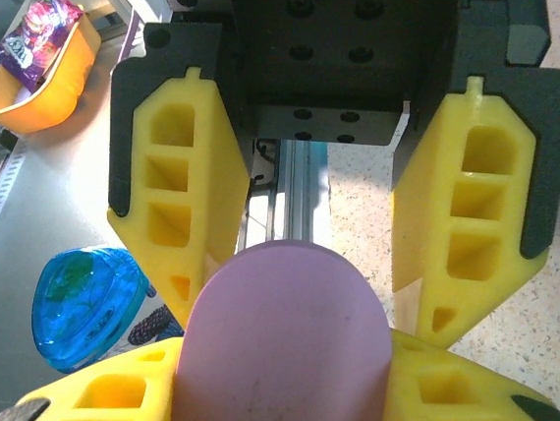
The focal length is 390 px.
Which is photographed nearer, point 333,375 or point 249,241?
point 333,375

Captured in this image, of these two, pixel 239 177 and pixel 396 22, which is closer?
pixel 396 22

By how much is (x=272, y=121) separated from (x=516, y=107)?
0.07 m

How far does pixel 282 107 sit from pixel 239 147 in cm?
2.0

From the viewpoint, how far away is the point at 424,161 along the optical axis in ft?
0.31

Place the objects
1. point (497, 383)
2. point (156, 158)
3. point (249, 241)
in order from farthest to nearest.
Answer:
point (249, 241) > point (156, 158) > point (497, 383)

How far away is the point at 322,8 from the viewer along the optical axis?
0.09 meters

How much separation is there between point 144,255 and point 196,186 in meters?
0.02

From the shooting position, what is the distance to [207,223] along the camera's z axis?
9.2 cm

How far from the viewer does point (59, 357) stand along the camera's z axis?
26.9 centimetres

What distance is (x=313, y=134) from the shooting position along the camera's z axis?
0.14m

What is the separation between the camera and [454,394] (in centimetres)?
7.0

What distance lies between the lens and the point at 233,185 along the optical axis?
0.375ft

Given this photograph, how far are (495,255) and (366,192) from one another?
28.7 centimetres

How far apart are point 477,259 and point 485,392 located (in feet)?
0.11

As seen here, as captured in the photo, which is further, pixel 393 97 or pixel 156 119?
pixel 393 97

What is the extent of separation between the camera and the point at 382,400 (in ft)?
0.22

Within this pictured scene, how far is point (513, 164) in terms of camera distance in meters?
0.08

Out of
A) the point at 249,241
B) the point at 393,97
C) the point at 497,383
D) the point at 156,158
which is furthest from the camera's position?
the point at 249,241

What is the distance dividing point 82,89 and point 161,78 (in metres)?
0.67

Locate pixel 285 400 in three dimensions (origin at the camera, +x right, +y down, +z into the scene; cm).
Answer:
(0.1, 3.4, 6.8)

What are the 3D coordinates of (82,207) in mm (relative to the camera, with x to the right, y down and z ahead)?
(-268, -5, 512)

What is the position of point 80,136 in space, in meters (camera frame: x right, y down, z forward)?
(-0.317, -0.118, 0.599)
